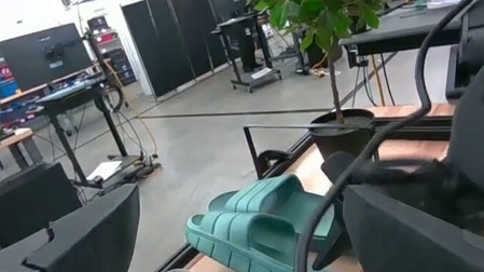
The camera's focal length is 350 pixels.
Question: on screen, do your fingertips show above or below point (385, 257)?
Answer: above

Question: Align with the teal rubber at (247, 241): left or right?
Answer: right

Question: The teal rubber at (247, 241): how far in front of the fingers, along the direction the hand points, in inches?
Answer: about 8.8 in

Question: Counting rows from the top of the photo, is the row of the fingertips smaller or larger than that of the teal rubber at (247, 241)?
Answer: smaller

